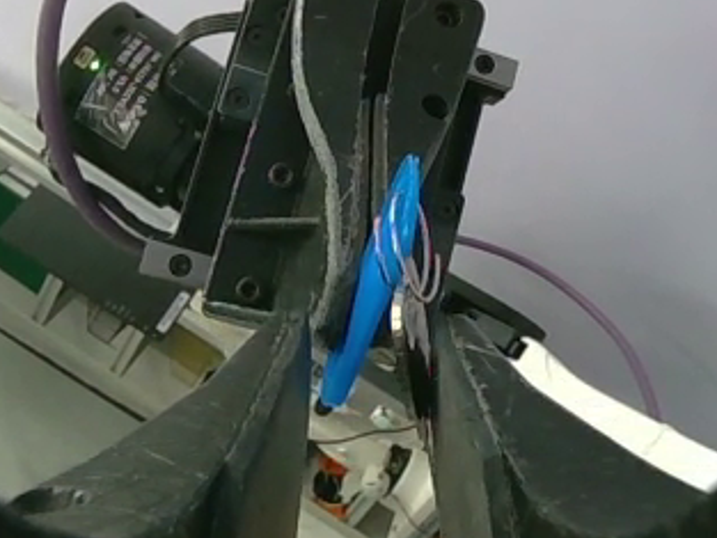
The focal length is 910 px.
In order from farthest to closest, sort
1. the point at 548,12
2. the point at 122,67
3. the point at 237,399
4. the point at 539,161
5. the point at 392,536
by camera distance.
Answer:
the point at 392,536 → the point at 539,161 → the point at 548,12 → the point at 122,67 → the point at 237,399

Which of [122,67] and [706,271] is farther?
[706,271]

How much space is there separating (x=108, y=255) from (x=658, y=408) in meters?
0.558

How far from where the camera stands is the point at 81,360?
3.395m

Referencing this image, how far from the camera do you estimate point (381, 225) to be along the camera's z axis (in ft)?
0.503

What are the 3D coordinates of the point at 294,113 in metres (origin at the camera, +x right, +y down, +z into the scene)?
(-0.017, -0.041, 0.234)

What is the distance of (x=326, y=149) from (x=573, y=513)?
0.437ft

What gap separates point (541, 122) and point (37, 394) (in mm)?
3113

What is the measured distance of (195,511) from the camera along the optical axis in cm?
7.0

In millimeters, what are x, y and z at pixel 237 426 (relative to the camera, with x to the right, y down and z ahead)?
(-13, 16, 96)

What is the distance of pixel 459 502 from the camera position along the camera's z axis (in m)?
0.106

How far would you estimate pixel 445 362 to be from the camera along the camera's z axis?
0.126 m

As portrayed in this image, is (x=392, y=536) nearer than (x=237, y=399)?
No

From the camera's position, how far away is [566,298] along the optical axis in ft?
2.436

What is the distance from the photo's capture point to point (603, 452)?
0.088 m

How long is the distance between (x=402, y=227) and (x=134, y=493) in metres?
0.083

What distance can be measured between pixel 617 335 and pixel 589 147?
0.163 m

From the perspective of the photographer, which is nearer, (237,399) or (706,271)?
(237,399)

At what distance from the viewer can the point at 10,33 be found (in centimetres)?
75.1

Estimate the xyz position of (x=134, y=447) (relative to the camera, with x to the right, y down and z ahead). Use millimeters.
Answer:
(-22, 18, 91)

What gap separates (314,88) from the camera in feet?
0.687

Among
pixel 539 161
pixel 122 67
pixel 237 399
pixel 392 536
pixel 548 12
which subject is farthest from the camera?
pixel 392 536

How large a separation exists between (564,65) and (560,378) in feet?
0.796
